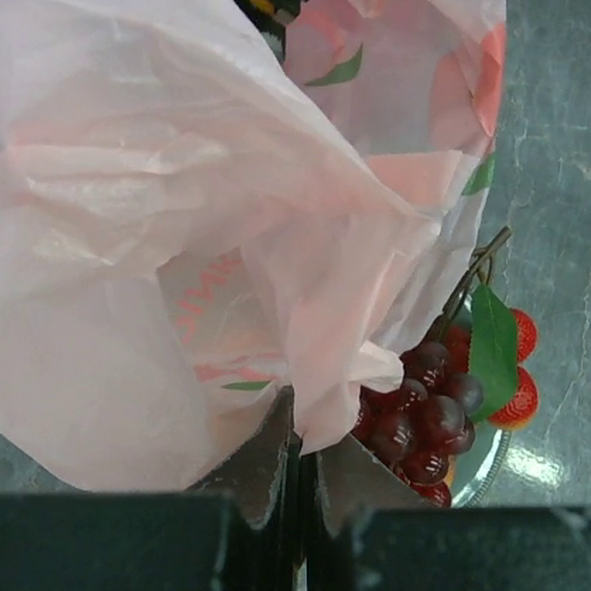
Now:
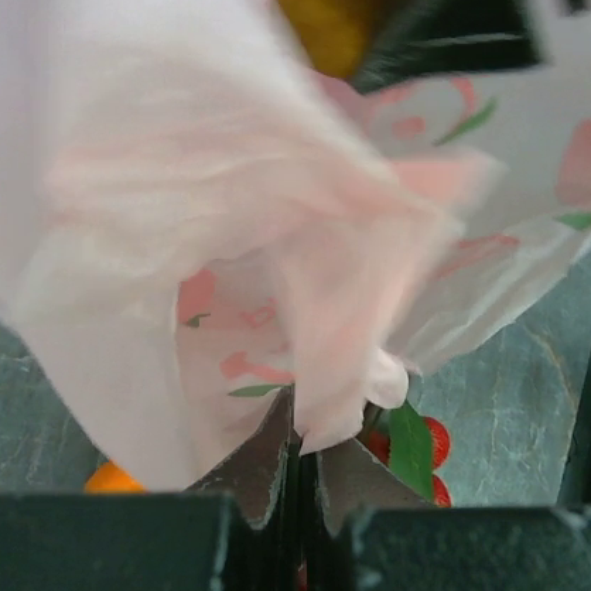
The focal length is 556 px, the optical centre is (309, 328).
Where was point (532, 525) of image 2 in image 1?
on the gripper
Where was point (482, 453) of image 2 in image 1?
[572, 355]
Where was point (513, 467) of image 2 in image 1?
out of view
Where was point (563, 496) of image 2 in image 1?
out of view
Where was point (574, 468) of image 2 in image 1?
out of view
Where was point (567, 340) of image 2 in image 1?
out of view
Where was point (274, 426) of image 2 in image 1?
on the gripper
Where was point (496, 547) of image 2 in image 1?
on the gripper
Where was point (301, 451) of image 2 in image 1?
on the gripper
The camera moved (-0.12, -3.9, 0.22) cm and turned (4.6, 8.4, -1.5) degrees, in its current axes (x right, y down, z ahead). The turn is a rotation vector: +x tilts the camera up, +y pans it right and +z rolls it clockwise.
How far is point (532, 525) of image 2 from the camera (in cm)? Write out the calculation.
In image 1: it moves with the camera, so can't triangulate
Depth: about 3.3 cm
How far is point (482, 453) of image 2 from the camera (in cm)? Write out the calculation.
In image 1: (572, 355)
Lens distortion: small
Corrected for the turn = (572, 355) rotated by (-4.6, -8.4, 1.5) degrees = (478, 403)
Parallax in y = 403 - 453 = -50 px
Pixels from centre = 403 - 328 = 75 px
Depth = (focal length * move down - pixels from centre * move ahead) / parallax = (556 * (-3.9) - 75 * 0.22) / (-50) = (-2168.4 - 16.5) / (-50) = -2184.9 / (-50) = 43.7 cm
